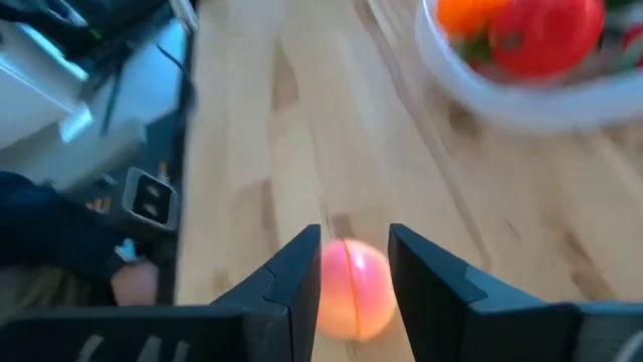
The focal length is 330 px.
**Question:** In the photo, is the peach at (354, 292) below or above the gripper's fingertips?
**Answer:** below

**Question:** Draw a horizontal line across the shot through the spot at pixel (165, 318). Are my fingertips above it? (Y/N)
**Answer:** Y

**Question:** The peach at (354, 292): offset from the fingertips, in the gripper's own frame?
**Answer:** 3 millimeters to the right / 52 millimeters down / 37 millimeters forward

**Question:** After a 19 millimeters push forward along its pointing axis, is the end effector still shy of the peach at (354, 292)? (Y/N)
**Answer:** Y

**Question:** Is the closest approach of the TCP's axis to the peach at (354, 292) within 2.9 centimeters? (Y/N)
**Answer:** N

